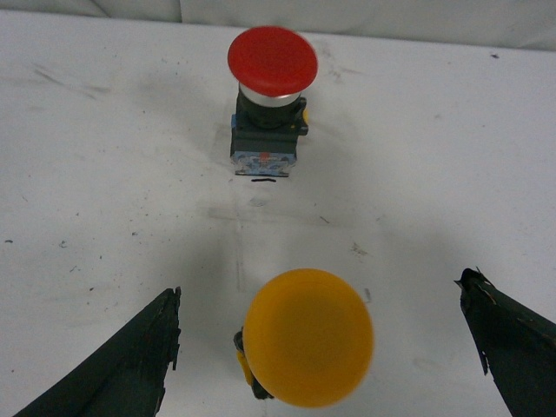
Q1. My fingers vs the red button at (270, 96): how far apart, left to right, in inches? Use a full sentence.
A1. Seen from the wrist camera, the red button at (270, 96) is offset from the fingertips by 0.5 inches left.

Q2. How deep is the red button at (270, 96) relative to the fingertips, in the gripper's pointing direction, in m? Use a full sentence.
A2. Moving straight along its axis, the tool tip reaches the level of the red button at (270, 96) after 0.075 metres.

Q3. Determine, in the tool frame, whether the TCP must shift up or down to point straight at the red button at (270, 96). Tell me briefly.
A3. Go up.

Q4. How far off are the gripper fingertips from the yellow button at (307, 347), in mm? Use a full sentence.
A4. From the fingertips, the distance to the yellow button at (307, 347) comes to 16 millimetres.

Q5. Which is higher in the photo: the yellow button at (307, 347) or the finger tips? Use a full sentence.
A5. The finger tips are higher in the photo.

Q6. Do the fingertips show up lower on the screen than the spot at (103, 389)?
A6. No.

